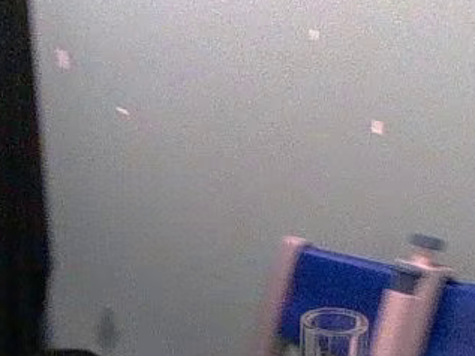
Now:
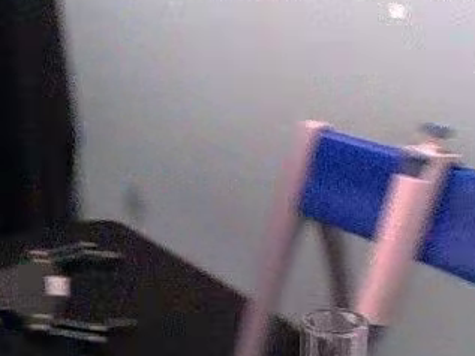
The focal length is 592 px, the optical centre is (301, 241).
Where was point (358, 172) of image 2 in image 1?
[345, 290]
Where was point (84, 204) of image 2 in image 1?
[54, 337]
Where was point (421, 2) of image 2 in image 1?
[401, 117]
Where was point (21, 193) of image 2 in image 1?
out of view
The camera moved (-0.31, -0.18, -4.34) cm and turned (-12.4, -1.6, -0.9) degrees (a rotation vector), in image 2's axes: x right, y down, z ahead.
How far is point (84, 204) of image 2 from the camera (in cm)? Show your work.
Same point in image 1: (54, 337)
Lens distortion: small
Corrected for the turn = (54, 337) rotated by (12.4, 1.6, 0.9) degrees = (75, 204)
Parallax in x = 75 - 84 = -9 px, too small to triangulate
Estimated depth ≈ 109.1 cm
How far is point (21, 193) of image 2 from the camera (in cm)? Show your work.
Same point in image 1: out of view, so can't triangulate
Estimated depth ≈ 104.6 cm
